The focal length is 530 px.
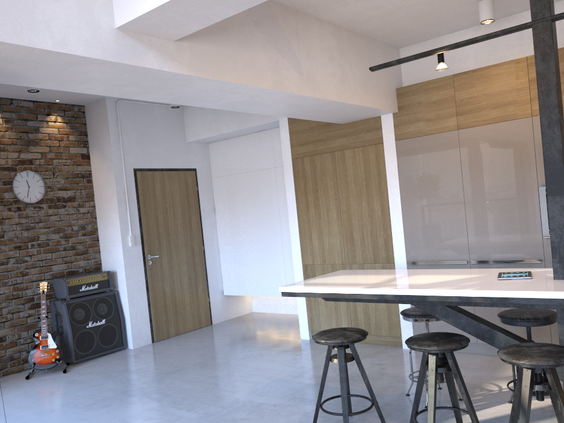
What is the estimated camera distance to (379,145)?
515 centimetres

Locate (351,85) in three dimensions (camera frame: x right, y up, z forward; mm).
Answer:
(567, 1028, 4389)

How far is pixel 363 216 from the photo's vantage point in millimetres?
5309

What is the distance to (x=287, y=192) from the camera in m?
5.89

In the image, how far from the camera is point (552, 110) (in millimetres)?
2924

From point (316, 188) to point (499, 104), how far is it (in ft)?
6.48

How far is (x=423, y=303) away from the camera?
346 cm

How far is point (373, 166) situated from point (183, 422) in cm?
290

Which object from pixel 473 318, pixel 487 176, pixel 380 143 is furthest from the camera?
pixel 380 143

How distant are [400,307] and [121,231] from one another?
10.8 ft

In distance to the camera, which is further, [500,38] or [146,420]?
[500,38]

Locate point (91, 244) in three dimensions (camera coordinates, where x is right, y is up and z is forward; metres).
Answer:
(-2.30, -0.40, 6.41)

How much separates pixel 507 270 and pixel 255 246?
12.9ft

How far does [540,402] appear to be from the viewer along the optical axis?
3.53m

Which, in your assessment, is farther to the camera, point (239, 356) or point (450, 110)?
point (239, 356)

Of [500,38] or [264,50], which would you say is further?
[500,38]

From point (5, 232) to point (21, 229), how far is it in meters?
0.17

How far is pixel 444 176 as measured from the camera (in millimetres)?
4773

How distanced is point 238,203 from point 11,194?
107 inches

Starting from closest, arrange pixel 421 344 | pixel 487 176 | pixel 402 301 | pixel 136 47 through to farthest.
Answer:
1. pixel 136 47
2. pixel 421 344
3. pixel 402 301
4. pixel 487 176

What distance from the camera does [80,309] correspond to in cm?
588

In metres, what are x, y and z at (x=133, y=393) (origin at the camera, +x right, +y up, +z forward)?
(-1.29, -1.57, 4.56)

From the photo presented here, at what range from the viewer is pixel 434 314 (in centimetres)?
342
